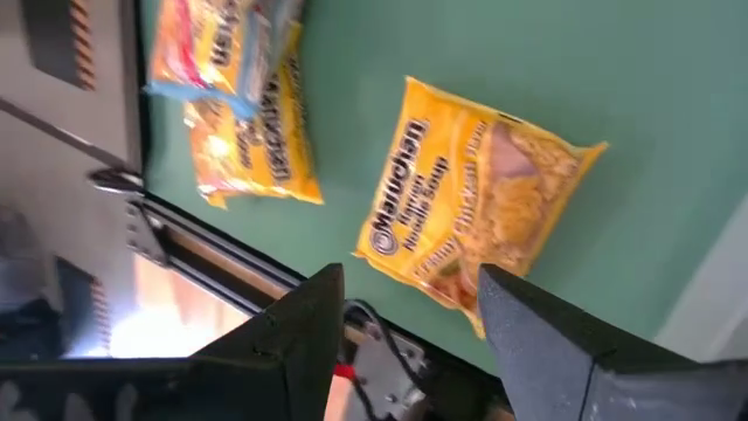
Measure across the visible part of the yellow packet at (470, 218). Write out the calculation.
Real span ≈ 13.6 cm
Opposite edges: (441, 305), (506, 113)
Span in the image = √((506 − 441)² + (305 − 113)²) = 203 px
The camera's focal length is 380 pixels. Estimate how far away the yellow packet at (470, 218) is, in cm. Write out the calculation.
Distance from the camera = focal length × real span / span in the image = 380 × 13.6 / 203 = 25.5 cm
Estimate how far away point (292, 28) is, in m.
0.266
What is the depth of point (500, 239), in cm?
23.0
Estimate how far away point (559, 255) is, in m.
0.253
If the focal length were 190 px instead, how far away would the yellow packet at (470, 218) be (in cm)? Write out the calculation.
Distance from the camera = focal length × real span / span in the image = 190 × 13.6 / 203 = 12.7 cm
